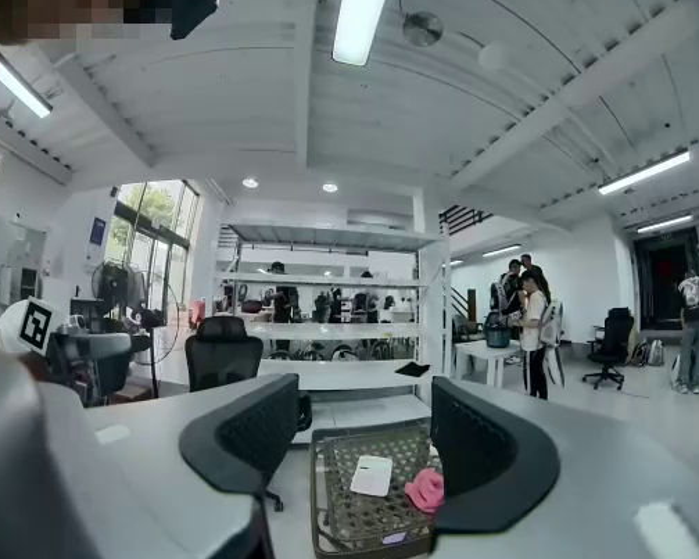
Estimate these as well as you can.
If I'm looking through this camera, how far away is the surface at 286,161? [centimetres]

Estimated at 207.2 centimetres.

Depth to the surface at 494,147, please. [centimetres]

It's roughly 163.1 centimetres from the lens.

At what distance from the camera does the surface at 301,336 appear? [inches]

Roughly 58.4 inches from the viewpoint.

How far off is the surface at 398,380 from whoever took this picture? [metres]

Its depth is about 1.601 metres.

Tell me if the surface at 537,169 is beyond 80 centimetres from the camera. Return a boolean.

true

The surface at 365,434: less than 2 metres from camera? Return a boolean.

true

